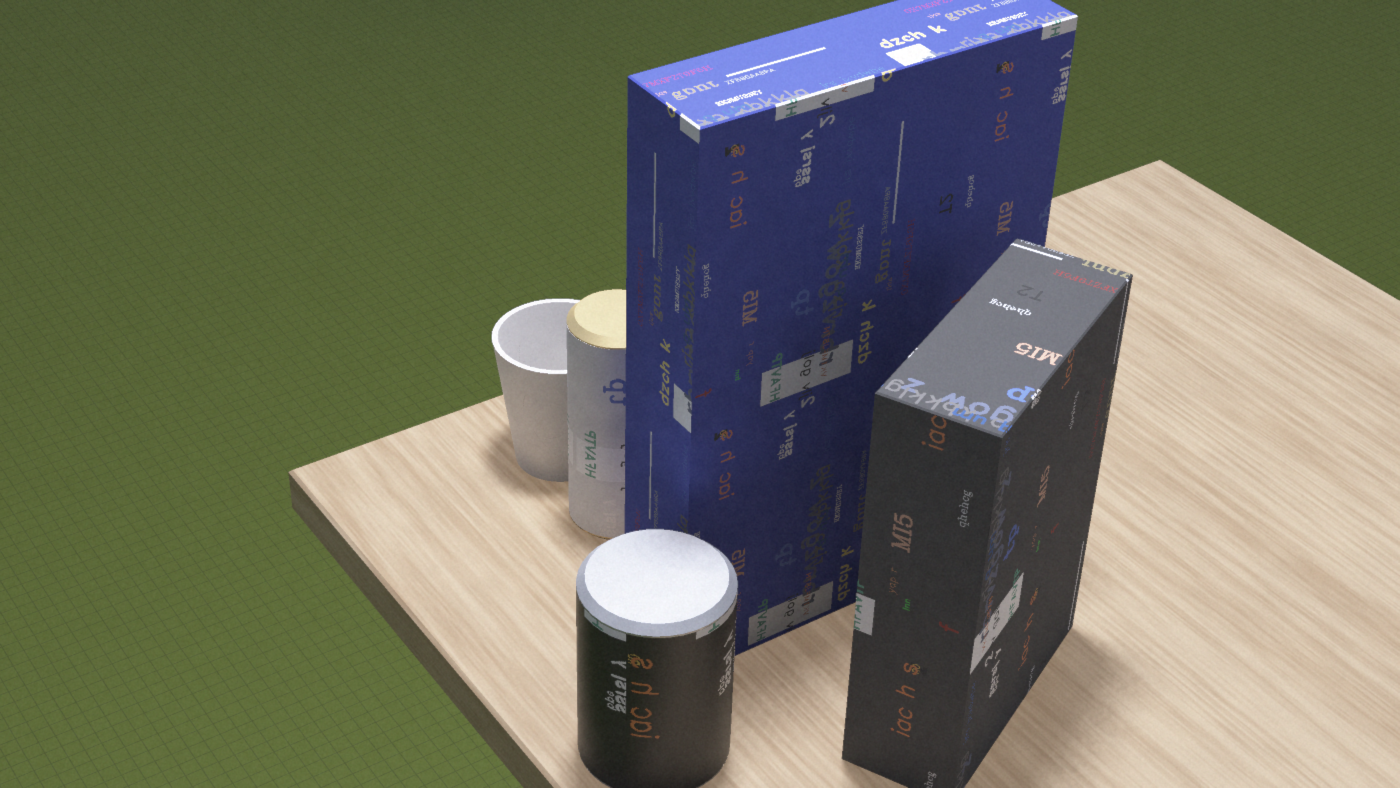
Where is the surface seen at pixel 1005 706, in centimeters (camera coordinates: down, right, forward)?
(15.3, 14.9, 102.6)

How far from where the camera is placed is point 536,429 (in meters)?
1.166

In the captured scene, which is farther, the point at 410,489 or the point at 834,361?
the point at 410,489

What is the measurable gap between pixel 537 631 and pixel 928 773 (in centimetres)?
22.2

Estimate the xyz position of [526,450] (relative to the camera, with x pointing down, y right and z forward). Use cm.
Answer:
(3.2, -9.8, 118.3)

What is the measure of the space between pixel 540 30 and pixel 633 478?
9.393ft

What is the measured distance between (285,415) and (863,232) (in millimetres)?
1967

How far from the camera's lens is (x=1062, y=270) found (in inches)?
38.37

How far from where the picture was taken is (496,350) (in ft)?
3.775

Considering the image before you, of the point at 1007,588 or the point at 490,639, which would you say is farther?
the point at 490,639

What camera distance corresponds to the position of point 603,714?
970 mm

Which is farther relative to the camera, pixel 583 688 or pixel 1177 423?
pixel 1177 423

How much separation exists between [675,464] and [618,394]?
104mm

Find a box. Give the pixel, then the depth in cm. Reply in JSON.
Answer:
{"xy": [979, 512], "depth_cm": 89.5}

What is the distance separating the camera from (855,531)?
1.081 metres

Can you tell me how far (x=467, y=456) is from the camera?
120.8 cm

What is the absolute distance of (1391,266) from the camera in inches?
126.54

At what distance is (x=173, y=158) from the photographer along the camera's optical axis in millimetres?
3387
